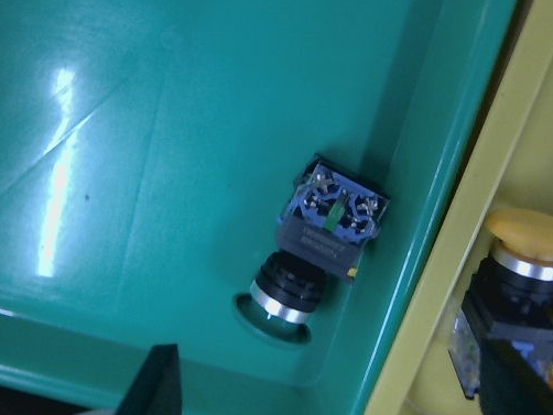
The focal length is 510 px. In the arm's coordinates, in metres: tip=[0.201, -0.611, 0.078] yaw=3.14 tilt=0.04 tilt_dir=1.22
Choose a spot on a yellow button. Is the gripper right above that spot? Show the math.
Yellow button: at (534, 236)
Where the gripper would land: (319, 292)
Gap right in the picture ≈ 0.083 m
Gap up in the picture ≈ 0.024 m
Picture right, in the arm's axes = (cos(yaw), sin(yaw)) = (cos(3.14), sin(3.14)) = (-1.000, 0.002)
Picture up, in the arm's axes = (-sin(yaw), cos(yaw)) = (-0.002, -1.000)
Move = gap right × picture right + gap up × picture up = 0.083 × (-1.000, 0.002) + 0.024 × (-0.002, -1.000) = (-0.083, -0.024) m
Target = tip + move = (0.201, -0.611) + (-0.083, -0.024) = (0.118, -0.635) m
Distance to move = √((-0.083)² + (-0.024)²) = 0.086 m
Lined up (within 0.02 m)? 0.086 ≥ 0.02, so no
